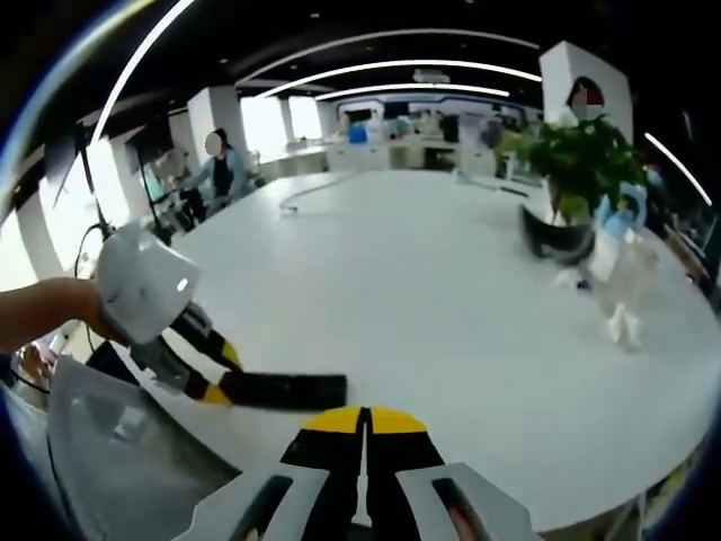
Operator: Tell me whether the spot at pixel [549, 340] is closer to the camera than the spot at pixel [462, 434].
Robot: nope
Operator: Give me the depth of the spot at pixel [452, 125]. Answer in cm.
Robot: 255.4 cm
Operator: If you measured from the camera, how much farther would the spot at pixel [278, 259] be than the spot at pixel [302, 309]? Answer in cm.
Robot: 12.3 cm
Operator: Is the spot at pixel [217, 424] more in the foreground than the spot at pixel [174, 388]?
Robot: nope
